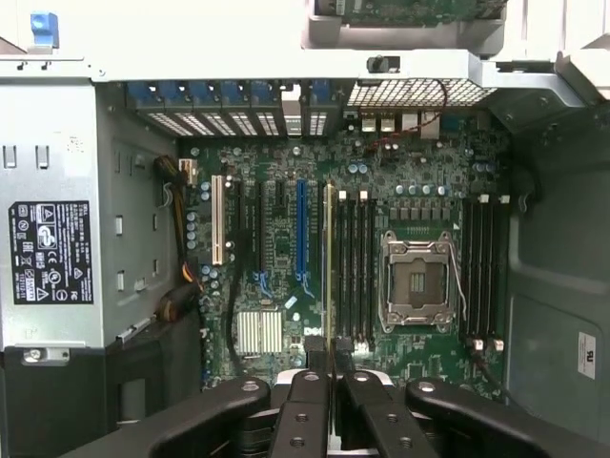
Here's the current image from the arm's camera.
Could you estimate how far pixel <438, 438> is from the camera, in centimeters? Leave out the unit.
9.7
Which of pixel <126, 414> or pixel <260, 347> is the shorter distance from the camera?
pixel <126, 414>
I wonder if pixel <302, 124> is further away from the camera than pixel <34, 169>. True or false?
True
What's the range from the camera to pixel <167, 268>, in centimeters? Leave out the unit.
34.4
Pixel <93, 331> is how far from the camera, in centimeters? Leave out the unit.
23.5
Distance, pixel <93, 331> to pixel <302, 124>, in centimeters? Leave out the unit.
21.8
